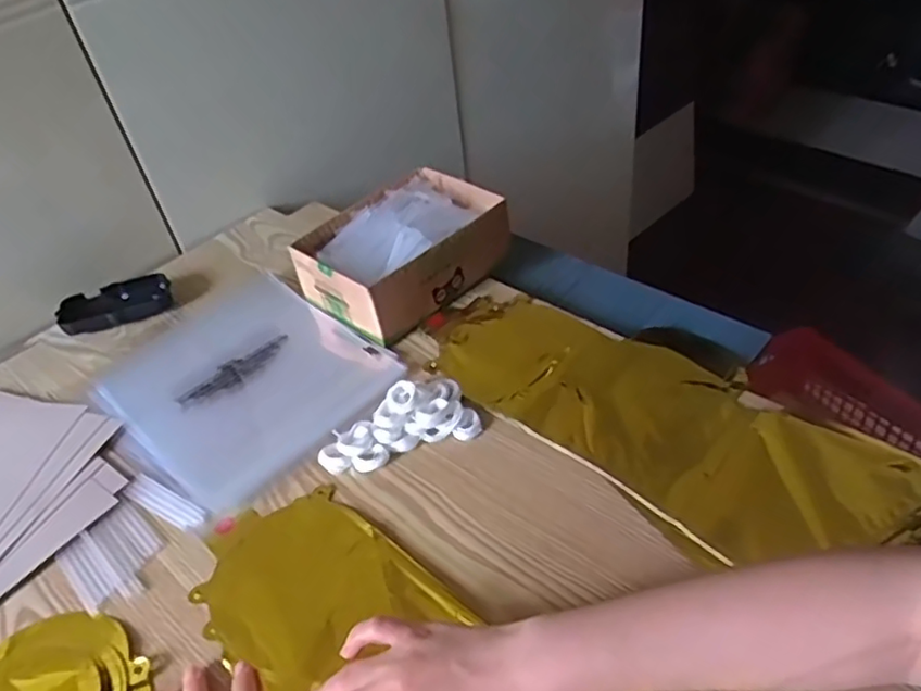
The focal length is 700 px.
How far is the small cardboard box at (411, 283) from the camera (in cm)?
68.7
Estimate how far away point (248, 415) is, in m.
0.63
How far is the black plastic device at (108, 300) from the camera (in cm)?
72.2
